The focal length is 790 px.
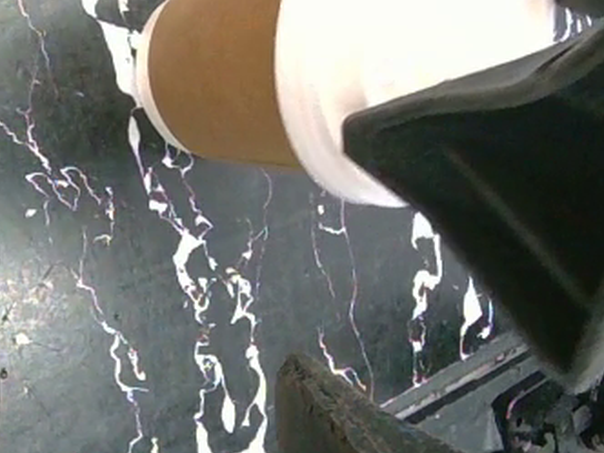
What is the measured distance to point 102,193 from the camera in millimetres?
273

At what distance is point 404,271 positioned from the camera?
39.2 centimetres

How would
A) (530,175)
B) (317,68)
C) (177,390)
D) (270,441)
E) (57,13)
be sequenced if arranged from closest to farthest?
(530,175) < (317,68) < (57,13) < (177,390) < (270,441)

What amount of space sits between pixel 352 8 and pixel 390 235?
0.194m

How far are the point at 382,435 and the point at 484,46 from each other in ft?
0.470

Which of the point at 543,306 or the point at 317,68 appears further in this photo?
the point at 317,68

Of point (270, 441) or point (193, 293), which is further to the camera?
point (270, 441)

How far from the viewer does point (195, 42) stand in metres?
0.243

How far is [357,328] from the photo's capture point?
37.1cm

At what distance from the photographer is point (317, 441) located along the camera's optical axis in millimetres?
114

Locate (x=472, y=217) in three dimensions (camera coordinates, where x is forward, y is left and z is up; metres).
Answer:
(0.173, -0.034, 0.002)

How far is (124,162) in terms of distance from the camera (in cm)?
27.9

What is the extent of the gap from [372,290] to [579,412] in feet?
0.652

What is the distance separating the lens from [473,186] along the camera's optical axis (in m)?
0.169

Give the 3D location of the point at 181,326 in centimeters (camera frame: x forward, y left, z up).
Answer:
(30.1, 4.7, -3.9)

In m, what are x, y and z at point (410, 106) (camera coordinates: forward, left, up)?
(0.173, -0.021, 0.025)

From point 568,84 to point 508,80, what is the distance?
0.018 m

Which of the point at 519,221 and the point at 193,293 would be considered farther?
the point at 193,293

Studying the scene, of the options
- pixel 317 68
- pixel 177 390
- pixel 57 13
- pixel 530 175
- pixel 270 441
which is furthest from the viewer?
pixel 270 441

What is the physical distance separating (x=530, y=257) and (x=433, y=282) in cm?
24.8

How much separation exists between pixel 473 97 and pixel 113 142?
0.156m

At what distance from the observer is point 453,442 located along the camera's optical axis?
431mm

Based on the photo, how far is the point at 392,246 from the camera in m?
0.384
